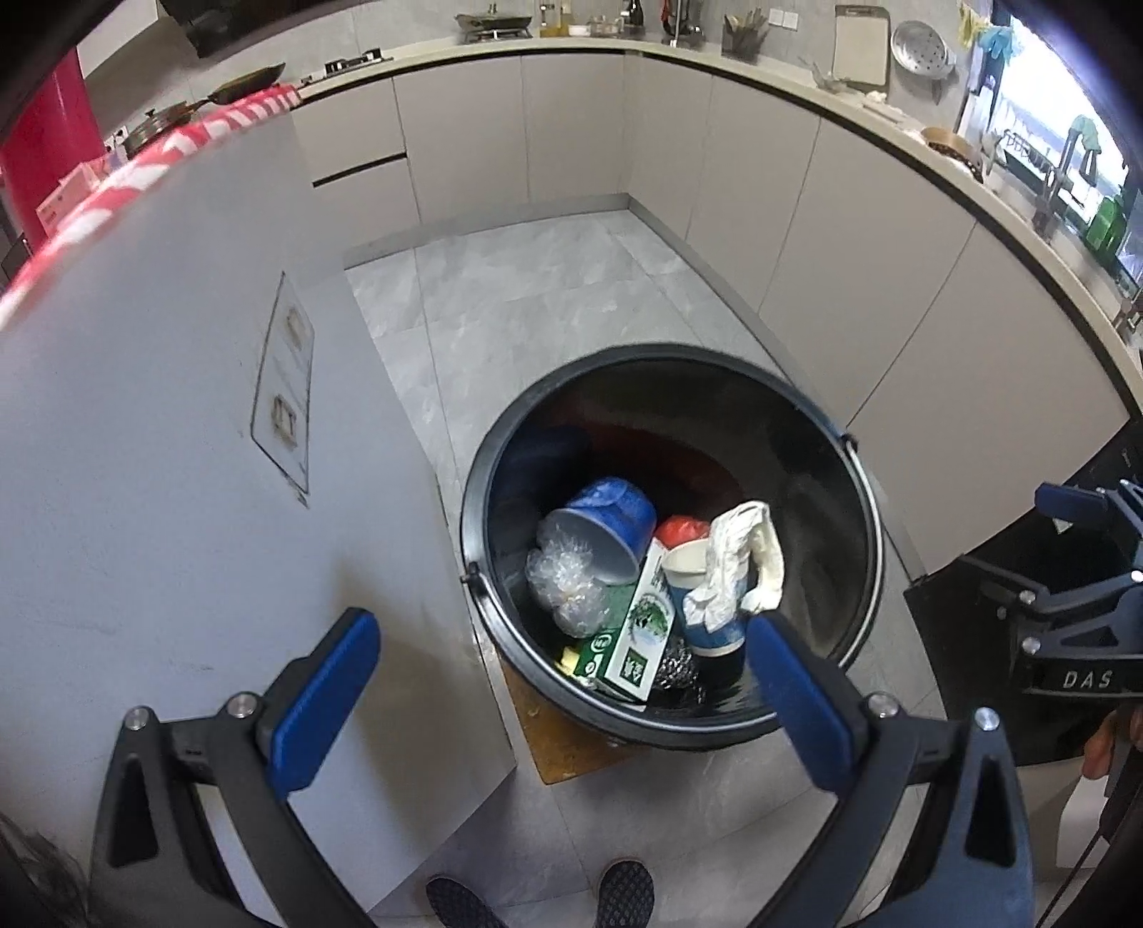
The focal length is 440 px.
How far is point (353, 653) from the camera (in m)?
0.09
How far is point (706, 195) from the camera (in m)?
1.11
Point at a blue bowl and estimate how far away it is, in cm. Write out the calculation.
Pixel: (607, 525)
Endpoints: (580, 492), (643, 559)
Size in the image = √((643 − 580)² + (559 − 492)²) = 92 px
Real size ≈ 7.0 cm
Depth = focal length × real size / size in the image = 440 × 7.0 / 92 = 33.5 cm
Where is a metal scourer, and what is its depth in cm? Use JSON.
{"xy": [675, 668], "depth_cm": 32.4}
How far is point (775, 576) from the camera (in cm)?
29.7
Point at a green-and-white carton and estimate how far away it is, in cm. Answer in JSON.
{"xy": [639, 629], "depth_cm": 32.5}
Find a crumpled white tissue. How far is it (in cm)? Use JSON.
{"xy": [739, 565], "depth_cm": 28.9}
